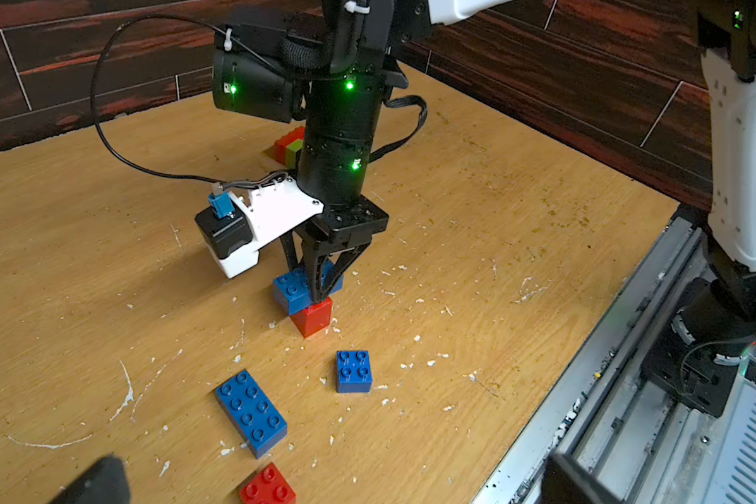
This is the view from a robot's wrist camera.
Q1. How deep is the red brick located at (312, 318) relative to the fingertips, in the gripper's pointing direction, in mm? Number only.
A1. 282

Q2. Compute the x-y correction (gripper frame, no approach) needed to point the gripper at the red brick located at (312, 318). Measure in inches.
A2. 0.5 left, then 7.0 down

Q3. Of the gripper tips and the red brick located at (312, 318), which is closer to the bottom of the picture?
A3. the gripper tips

